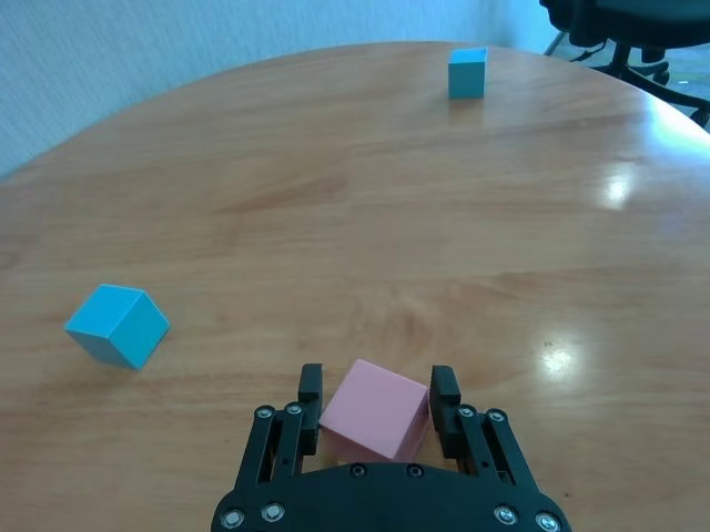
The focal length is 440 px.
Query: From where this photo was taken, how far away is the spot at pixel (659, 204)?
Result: 24.5 centimeters
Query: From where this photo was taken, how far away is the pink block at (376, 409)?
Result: 15.7 centimeters
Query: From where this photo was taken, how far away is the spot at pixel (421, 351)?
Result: 20.5 centimeters
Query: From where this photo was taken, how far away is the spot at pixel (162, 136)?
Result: 42.2 centimeters
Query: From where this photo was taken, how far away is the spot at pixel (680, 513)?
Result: 14.4 centimeters
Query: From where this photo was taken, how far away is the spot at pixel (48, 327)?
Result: 26.0 centimeters
